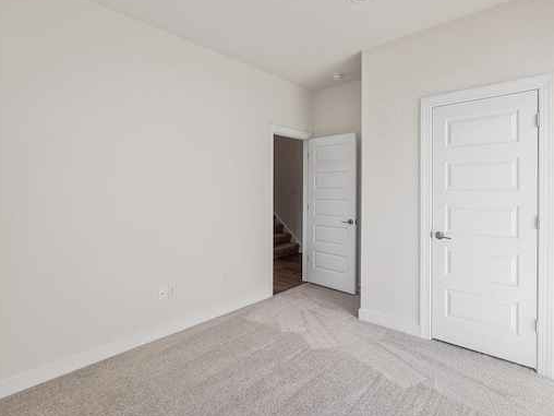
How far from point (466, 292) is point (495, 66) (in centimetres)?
182

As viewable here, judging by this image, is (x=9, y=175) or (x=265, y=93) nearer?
(x=9, y=175)

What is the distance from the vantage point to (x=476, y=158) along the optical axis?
2474mm

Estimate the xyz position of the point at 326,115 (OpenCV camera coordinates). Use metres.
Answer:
(0.71, -1.30, 4.44)

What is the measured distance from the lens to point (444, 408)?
1.83 m

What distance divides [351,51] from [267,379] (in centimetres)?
313

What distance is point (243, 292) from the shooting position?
3.68 metres

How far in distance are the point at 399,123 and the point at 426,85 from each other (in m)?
0.38

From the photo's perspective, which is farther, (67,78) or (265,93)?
(265,93)

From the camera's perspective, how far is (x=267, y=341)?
9.09 feet

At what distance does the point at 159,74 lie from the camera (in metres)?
2.91

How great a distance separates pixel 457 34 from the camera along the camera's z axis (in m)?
2.60

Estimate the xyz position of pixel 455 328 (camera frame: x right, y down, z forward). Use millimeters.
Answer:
(1535, 1031, 2599)

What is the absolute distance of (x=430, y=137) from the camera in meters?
2.73

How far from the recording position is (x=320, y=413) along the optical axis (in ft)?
6.01

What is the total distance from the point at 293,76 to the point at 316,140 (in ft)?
2.82

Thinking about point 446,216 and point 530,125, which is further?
point 446,216

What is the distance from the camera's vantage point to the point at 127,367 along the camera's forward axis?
7.88 ft

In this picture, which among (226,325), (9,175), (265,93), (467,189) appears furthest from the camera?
(265,93)

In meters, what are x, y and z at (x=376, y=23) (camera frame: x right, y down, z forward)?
(0.86, -1.57, 2.71)

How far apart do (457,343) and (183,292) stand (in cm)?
253

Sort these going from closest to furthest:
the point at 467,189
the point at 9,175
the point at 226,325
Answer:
the point at 9,175
the point at 467,189
the point at 226,325

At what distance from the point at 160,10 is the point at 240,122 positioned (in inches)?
50.5
